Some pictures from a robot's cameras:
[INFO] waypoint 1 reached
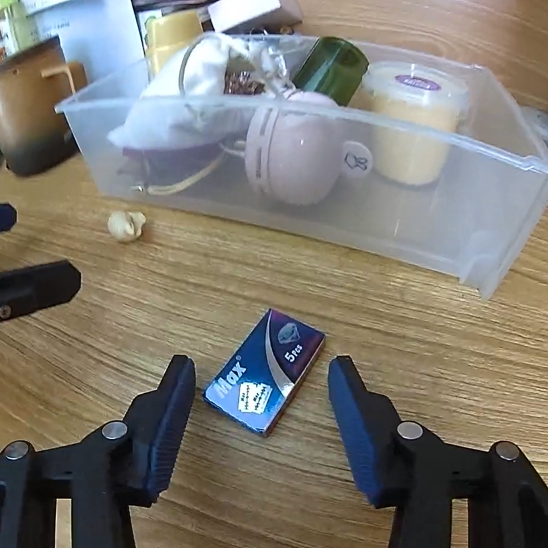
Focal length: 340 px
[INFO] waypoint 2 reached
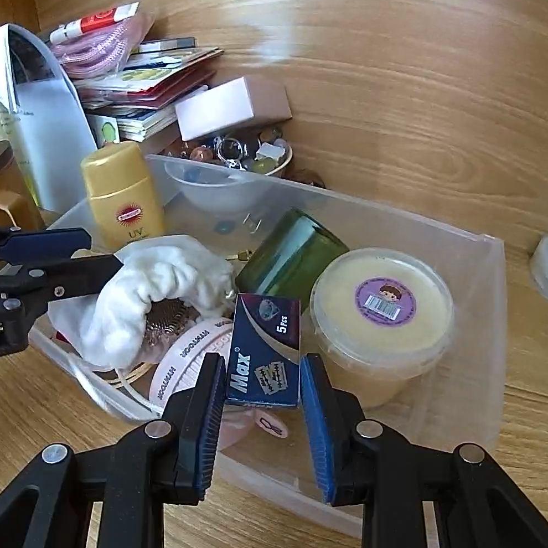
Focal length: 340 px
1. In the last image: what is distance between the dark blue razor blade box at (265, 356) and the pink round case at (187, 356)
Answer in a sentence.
That's roughly 1.3 inches.
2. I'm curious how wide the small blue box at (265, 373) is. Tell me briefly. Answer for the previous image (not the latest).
About 1.1 inches, judging by the image.
